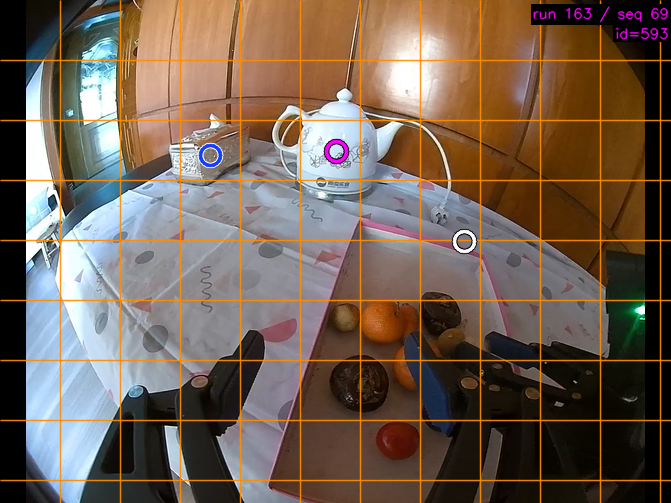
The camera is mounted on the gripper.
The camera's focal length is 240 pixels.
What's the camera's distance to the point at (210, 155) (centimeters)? ~40 cm
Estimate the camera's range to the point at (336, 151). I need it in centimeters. ~35 cm
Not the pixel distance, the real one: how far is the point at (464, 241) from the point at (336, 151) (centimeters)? ~25 cm
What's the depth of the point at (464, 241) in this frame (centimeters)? ~33 cm
